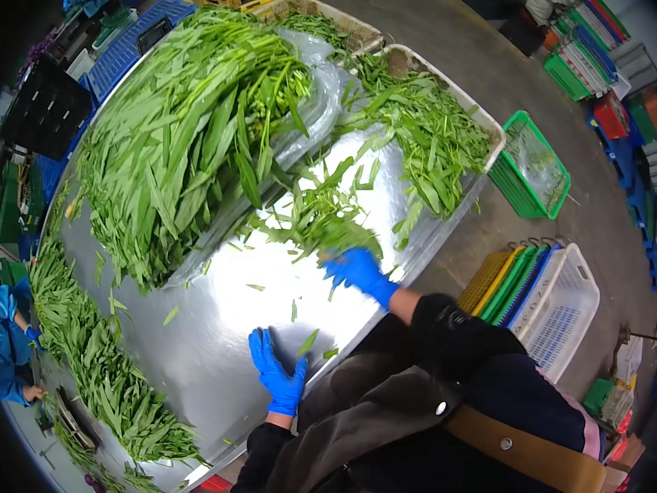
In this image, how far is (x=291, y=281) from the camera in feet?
1.685

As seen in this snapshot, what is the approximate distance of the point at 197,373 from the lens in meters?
0.509

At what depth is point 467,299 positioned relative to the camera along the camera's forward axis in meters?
1.141

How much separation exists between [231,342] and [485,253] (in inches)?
54.75

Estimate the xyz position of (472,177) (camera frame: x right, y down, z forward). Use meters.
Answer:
(0.335, -0.163, 0.506)

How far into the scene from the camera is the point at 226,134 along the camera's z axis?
31.4 centimetres

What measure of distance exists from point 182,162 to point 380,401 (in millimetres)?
403

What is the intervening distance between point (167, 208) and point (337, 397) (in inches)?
15.76

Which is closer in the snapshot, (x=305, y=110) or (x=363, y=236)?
(x=305, y=110)

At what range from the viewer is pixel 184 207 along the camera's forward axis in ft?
1.106

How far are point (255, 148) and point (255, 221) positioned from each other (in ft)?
0.563

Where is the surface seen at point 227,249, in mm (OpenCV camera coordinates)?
(-220, 7, 518)

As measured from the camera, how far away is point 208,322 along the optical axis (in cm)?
51.7

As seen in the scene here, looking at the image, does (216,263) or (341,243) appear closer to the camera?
(341,243)

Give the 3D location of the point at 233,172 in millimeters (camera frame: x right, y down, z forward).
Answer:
(-154, -117, 371)

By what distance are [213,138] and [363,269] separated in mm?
327

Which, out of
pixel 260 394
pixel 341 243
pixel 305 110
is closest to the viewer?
pixel 305 110

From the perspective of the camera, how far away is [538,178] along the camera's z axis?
103.4 cm

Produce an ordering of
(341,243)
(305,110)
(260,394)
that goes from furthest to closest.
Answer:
(260,394)
(341,243)
(305,110)

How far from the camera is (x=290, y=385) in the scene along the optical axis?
1.441 ft

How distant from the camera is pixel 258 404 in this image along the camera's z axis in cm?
51.1

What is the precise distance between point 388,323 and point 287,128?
392mm

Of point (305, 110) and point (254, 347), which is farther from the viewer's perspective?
point (254, 347)
